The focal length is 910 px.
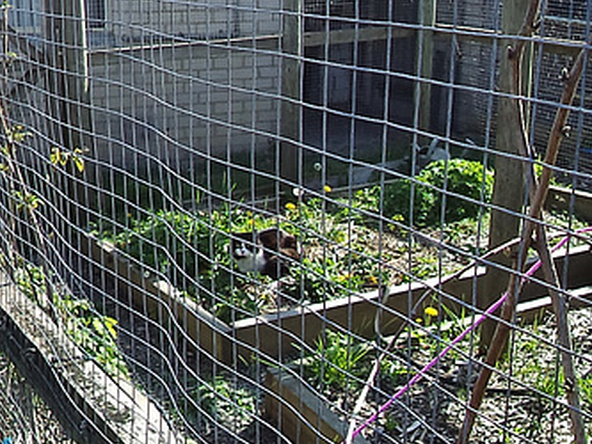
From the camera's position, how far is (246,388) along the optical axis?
14.6 feet

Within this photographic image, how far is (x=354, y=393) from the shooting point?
4.19 m

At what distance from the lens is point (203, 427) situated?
3.63 m

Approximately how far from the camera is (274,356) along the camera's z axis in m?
4.68

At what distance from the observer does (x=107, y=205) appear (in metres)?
6.98

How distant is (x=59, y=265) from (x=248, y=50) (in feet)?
4.30

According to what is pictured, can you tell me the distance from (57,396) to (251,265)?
335 cm

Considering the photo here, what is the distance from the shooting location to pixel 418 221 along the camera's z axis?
22.2ft

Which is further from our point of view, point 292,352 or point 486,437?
point 292,352

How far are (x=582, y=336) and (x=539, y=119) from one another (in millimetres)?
2924

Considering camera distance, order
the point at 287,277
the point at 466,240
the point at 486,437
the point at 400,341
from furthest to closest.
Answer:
the point at 466,240
the point at 287,277
the point at 400,341
the point at 486,437

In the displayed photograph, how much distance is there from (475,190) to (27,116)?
17.0ft

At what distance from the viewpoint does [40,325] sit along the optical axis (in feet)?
6.92

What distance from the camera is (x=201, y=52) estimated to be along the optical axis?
30.0 feet

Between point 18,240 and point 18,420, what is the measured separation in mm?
514

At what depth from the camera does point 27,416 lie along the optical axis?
97.3 inches

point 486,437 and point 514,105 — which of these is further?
point 486,437

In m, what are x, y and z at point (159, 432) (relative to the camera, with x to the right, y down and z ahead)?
(-0.25, 0.39, 1.69)

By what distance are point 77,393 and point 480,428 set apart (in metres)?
2.23

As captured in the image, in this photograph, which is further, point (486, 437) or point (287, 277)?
point (287, 277)

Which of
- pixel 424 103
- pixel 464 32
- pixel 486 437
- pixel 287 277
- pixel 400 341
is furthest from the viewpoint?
pixel 424 103

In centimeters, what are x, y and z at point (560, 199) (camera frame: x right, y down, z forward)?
(181, -15, 617)

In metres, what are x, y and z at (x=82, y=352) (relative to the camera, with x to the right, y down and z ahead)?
(-0.48, 0.29, 2.05)
